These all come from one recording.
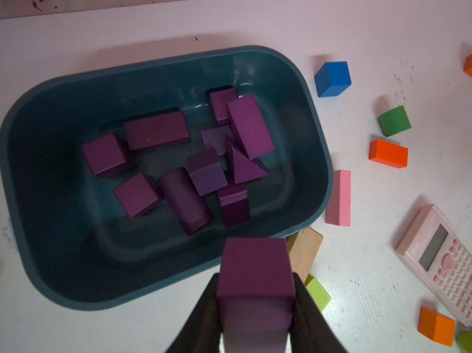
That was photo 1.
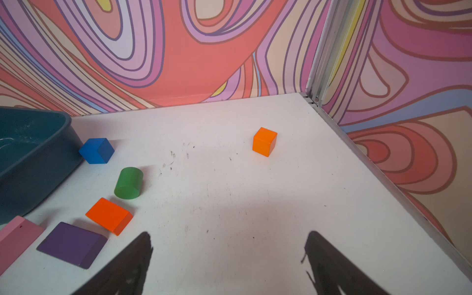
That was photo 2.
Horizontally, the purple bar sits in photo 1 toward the left.
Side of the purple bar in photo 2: left.
